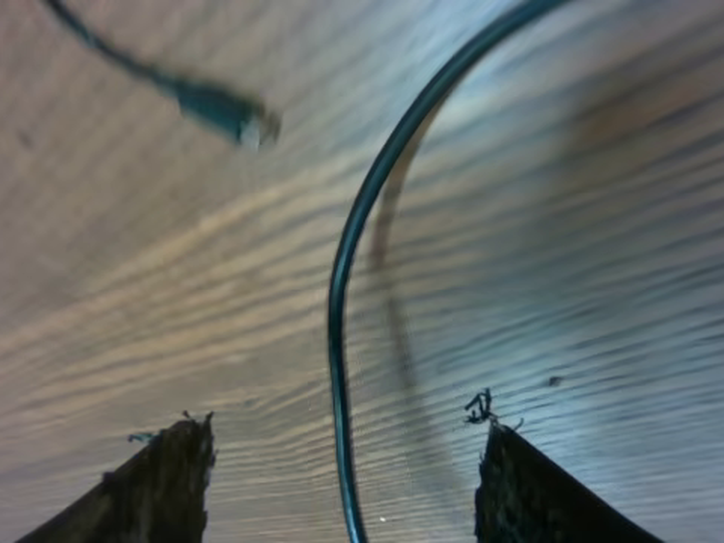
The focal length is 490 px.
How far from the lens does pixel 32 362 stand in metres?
0.242

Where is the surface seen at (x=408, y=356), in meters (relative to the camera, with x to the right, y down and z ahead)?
(0.016, 0.029, 0.169)

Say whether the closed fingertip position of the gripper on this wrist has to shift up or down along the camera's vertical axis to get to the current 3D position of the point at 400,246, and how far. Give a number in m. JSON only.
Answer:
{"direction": "up", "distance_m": 0.042}

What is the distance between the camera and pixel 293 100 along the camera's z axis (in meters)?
0.148

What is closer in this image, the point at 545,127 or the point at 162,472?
the point at 162,472

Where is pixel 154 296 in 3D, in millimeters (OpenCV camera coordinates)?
(-84, 10, 197)

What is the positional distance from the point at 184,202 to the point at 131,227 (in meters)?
0.029

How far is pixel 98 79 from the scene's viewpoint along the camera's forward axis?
0.167 metres

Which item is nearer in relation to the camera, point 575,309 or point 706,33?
point 706,33

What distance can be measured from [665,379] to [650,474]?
0.117 feet

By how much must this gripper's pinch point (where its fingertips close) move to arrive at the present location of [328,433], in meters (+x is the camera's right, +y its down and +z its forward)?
(-0.011, 0.030, 0.100)

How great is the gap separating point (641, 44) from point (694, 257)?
0.056 m

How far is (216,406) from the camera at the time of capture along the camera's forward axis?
0.210 metres

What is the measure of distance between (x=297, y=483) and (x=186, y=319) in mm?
86

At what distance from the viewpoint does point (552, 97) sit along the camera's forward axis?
0.125 meters

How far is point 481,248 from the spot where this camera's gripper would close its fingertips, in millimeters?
76

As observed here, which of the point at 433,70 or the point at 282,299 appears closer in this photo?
the point at 433,70

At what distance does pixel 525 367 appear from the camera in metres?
0.156

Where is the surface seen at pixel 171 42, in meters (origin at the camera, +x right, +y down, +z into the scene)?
(-0.061, -0.073, 0.153)

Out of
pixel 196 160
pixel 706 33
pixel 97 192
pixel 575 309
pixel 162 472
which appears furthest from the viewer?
pixel 97 192

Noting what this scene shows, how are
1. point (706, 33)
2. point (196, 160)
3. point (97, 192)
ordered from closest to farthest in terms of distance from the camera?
1. point (706, 33)
2. point (196, 160)
3. point (97, 192)

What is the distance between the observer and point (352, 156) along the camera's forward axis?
148mm

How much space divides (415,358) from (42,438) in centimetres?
22.8

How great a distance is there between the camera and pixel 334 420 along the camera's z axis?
0.627 feet

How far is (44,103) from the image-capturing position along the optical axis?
0.587ft

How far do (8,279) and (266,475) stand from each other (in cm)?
15.1

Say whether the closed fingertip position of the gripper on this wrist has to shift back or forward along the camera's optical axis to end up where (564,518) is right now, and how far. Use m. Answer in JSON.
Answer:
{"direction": "back", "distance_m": 0.032}
